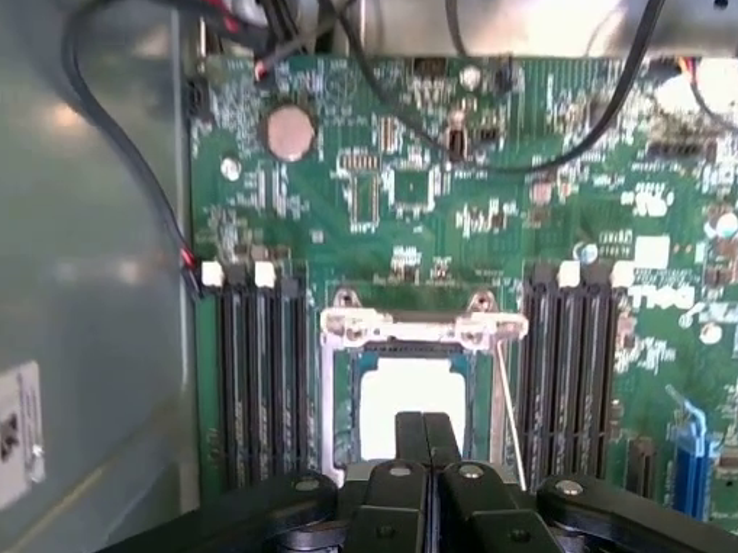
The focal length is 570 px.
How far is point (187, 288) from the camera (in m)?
0.23
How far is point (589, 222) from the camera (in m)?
0.23
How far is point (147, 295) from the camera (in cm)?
20.1
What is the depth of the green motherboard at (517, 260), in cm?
23.2
